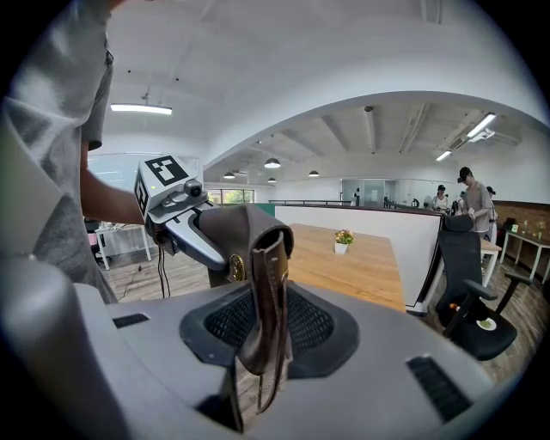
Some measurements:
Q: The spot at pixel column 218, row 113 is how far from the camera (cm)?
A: It's about 273.2 cm away.
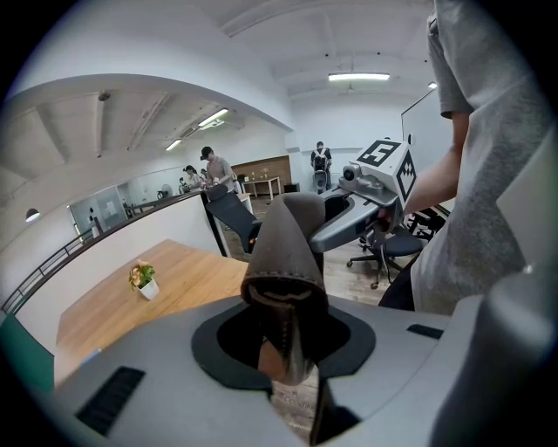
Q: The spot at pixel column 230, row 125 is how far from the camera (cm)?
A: It's about 385.3 cm away.
